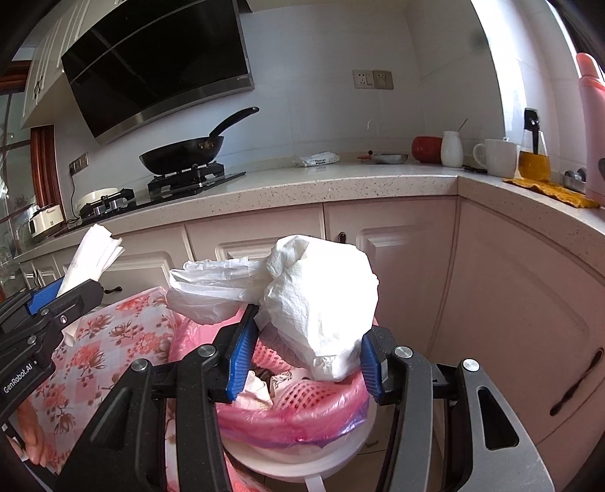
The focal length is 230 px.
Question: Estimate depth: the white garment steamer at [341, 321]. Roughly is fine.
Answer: Not in the image

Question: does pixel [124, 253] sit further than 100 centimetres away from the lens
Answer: No

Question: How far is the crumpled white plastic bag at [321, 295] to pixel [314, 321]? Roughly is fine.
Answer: 1 centimetre

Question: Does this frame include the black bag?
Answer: No

